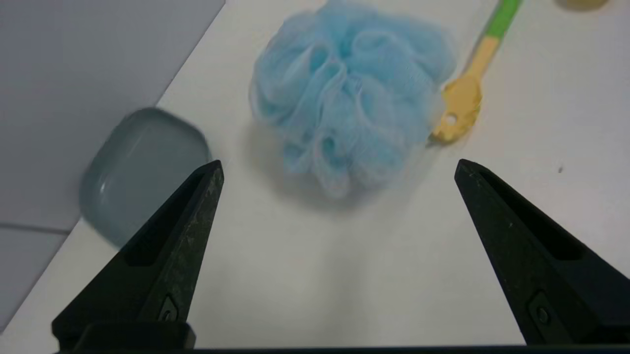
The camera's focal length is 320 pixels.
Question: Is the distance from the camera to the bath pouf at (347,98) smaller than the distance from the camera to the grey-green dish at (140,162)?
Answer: yep

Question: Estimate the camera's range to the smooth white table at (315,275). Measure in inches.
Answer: About 10.3 in.

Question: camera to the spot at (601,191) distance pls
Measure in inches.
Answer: About 8.7 in from the camera.

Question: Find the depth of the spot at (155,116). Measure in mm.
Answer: Its depth is about 352 mm.

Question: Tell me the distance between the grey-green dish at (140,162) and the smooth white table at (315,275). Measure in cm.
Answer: About 22.9 cm.

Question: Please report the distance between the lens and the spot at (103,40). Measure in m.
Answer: Approximately 0.292 m.

